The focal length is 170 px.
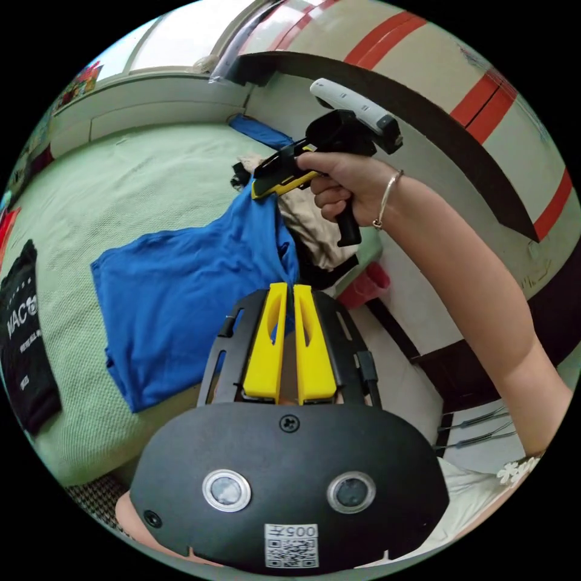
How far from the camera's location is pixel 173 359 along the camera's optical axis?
0.222 metres

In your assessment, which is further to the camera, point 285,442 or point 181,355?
point 181,355

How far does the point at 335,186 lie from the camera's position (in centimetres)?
18.3

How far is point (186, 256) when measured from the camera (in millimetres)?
307

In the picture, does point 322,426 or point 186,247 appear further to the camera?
point 186,247

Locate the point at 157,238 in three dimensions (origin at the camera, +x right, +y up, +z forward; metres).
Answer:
(-0.301, 0.123, 0.292)

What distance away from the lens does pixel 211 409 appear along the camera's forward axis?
1.88 inches

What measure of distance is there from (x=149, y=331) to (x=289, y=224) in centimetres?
32.8

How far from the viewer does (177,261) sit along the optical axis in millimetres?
295

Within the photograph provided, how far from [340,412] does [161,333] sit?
0.977 ft

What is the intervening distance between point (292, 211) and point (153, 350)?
1.176ft

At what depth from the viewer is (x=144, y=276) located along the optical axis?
0.253 meters

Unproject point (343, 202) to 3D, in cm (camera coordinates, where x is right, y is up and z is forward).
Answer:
(6.4, 11.7, 19.4)

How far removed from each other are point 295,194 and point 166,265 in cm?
31.0

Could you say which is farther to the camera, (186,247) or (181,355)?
(186,247)

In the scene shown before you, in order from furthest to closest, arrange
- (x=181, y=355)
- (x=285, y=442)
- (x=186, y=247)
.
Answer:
1. (x=186, y=247)
2. (x=181, y=355)
3. (x=285, y=442)

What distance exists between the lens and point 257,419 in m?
0.047

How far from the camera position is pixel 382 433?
0.042 metres

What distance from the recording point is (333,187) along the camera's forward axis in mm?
185

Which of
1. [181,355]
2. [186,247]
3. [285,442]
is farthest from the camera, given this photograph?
[186,247]

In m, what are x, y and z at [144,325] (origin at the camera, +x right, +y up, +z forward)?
(-0.252, -0.052, 0.219)

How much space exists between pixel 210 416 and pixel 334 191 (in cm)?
23.5

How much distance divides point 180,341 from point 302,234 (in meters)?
0.294
